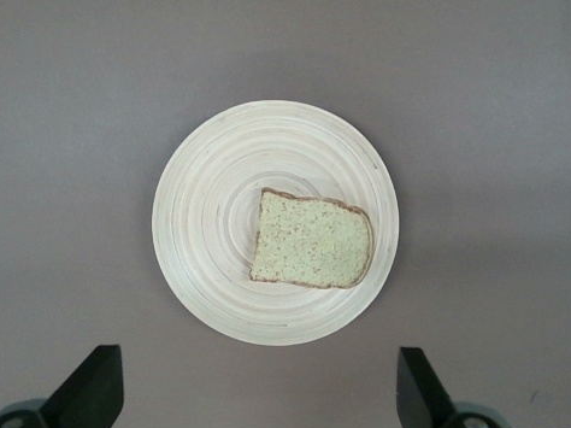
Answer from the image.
Query: lateral delta fingertips to the bread
(in millimetres)
Result: 40 millimetres right
Query: Across and up/down, how far is the plate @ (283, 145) from where the TCP is pointing (millimetres)?
Result: 3 millimetres right / 91 millimetres up
Query: Estimate how far from the lens the plate is. (in millimetres)
Result: approx. 582 millimetres
Query: would 200 millimetres of forward travel leave the gripper short of the bread
Result: yep
